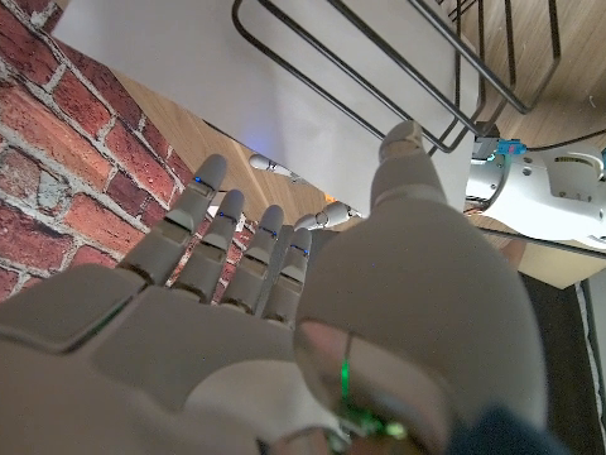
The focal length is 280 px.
**For this image, determine the depth of point (551, 90). Use centimetres. Reply in plain English.**
Looking through the camera, point (551, 90) is about 36.8cm away.

**what depth is point (177, 147) at
Use centimetres. Reply in plain English.**
The photo places point (177, 147) at a depth of 60.9cm.

**What's the distance from my viewpoint to point (509, 252)? Use centimetres. Reply in plain English.**
The depth of point (509, 252) is 94.0cm.

**What distance is point (588, 164) from the camera at? Use centimetres. Reply in plain English.**
The range from the camera to point (588, 164) is 32.2cm.

